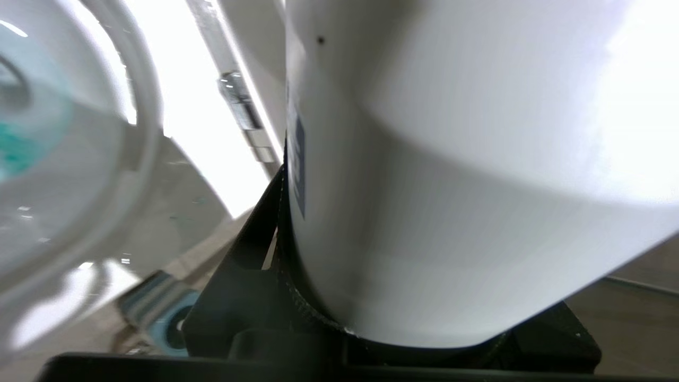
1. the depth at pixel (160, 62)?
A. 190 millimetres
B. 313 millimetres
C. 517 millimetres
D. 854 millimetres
B
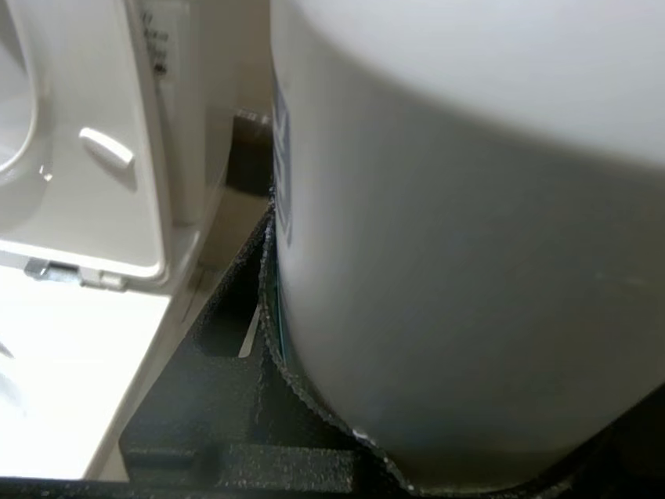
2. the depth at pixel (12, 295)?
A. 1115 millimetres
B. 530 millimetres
B
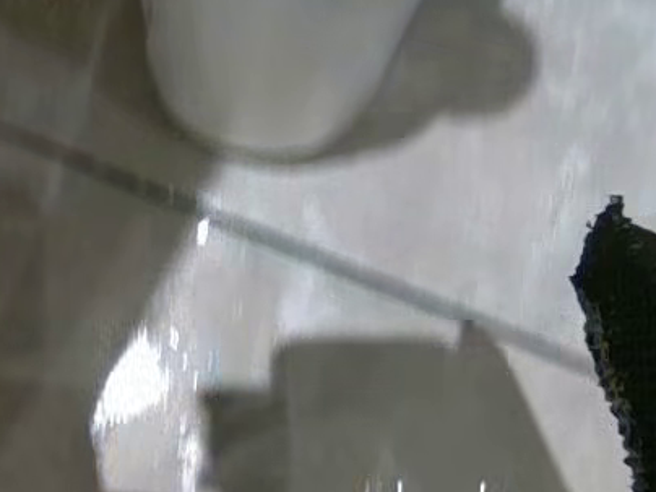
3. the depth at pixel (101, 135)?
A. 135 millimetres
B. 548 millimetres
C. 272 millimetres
C
